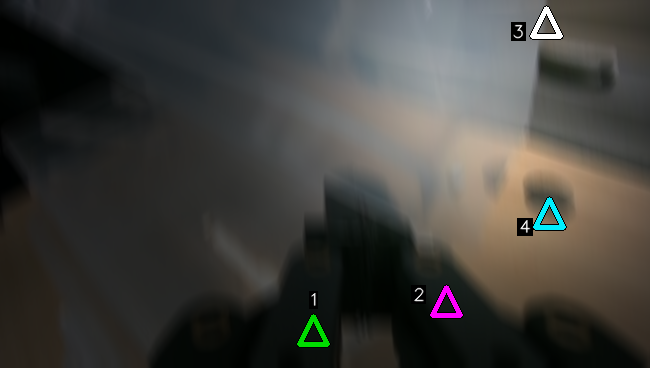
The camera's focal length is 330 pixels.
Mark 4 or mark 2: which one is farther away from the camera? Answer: Mark 4.
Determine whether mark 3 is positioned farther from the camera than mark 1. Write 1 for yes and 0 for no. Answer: 1
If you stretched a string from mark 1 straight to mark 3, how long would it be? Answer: Approx. 1.408 m.
